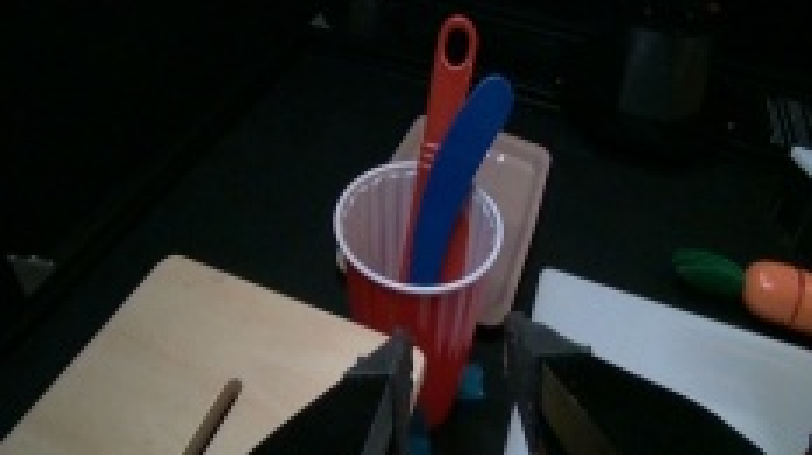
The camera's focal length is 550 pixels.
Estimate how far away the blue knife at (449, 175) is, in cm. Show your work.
Real size ≈ 2.5 cm
Opposite edges: (433, 168), (472, 185)
Apparent size = √((472 - 433)² + (185 - 168)²) = 43 px
Depth = focal length × real size / apparent size = 550 × 2.5 / 43 = 32.0 cm
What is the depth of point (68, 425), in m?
0.225
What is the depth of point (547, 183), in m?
0.547
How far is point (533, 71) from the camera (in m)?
0.691
